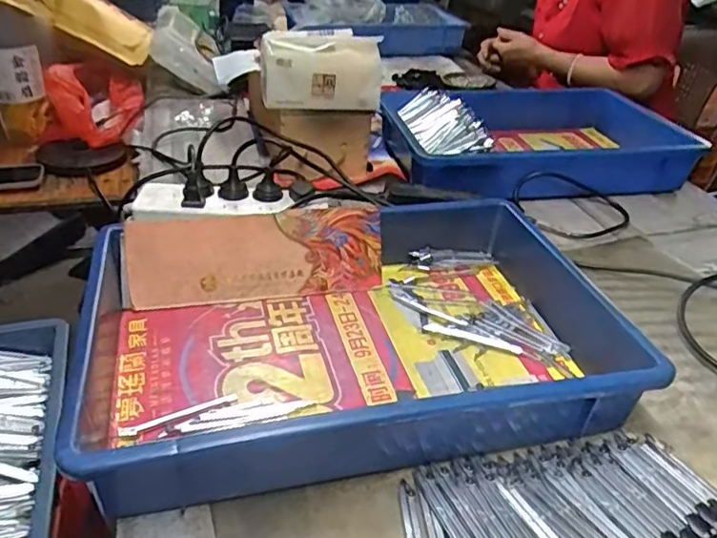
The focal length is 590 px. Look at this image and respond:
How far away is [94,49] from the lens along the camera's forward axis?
3.197ft

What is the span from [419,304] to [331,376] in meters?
0.134

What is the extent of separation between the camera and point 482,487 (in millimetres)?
406

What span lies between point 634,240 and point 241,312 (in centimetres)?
48.5

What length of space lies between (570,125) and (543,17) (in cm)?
35.0

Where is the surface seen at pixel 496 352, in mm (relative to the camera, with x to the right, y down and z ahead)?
(126, 76, 540)

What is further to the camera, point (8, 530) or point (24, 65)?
point (24, 65)

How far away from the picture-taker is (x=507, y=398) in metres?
0.408

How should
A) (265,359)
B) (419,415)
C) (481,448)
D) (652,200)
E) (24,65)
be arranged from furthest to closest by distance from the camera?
(24,65) → (652,200) → (265,359) → (481,448) → (419,415)

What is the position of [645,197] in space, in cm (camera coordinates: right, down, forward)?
(38.9, -9.6, 80.0)

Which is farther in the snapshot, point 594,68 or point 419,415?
point 594,68

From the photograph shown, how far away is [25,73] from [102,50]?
0.124 meters

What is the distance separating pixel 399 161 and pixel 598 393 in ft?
1.821

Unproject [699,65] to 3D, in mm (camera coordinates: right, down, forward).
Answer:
(729, -435, 1265)

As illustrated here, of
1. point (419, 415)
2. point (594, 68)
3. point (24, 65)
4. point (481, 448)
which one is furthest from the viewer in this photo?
point (594, 68)

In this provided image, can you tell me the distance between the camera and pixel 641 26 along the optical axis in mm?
1005

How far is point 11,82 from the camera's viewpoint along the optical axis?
0.952m

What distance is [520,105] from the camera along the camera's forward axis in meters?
0.919

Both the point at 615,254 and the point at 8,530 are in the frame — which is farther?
the point at 615,254

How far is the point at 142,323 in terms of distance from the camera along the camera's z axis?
1.760 ft

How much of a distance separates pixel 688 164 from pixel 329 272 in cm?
53.8

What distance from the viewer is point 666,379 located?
432mm

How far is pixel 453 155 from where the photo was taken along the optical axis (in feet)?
2.407
